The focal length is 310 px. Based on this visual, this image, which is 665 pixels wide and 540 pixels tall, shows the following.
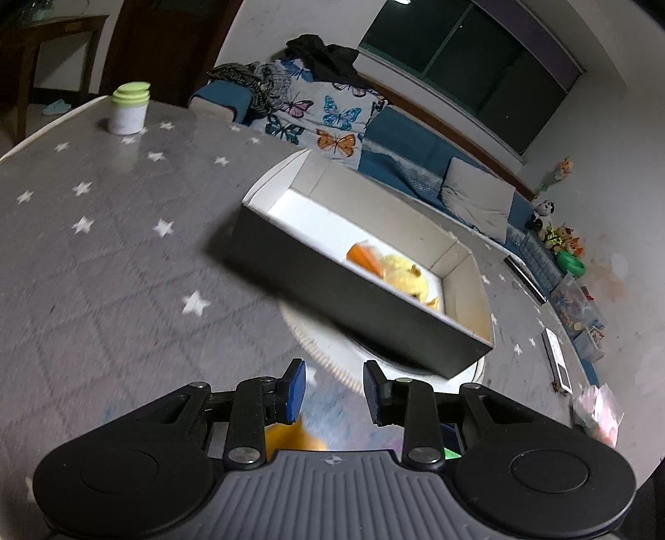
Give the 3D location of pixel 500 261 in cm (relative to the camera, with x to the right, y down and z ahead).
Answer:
(41.5, -7.7, 69.2)

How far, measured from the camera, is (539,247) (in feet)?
6.61

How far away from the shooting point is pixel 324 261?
0.825ft

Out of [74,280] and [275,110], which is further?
[275,110]

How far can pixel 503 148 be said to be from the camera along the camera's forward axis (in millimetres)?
2424

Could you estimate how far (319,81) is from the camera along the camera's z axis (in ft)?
4.33

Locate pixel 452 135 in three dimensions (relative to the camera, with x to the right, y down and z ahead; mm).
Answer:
(933, -1239, 2090)

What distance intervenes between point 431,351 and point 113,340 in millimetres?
286

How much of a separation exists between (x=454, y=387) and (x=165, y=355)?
29.3cm

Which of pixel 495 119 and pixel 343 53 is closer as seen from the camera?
pixel 343 53

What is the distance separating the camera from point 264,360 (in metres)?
0.24

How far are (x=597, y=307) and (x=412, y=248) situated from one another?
212.6 centimetres

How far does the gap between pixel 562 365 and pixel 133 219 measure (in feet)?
2.37

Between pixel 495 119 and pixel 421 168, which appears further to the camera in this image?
pixel 495 119

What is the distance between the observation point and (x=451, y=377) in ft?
1.05

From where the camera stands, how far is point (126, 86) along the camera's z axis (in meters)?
0.30

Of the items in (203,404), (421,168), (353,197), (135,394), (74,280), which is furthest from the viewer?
(421,168)

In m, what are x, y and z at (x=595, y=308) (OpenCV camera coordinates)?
(1.801, 0.107, 1.565)

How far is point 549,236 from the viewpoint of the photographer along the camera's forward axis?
2.03 meters

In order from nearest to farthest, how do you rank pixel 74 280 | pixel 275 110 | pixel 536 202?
pixel 74 280, pixel 275 110, pixel 536 202

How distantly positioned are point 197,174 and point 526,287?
759 millimetres

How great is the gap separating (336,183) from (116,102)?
355 millimetres

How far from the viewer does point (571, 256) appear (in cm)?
184.6
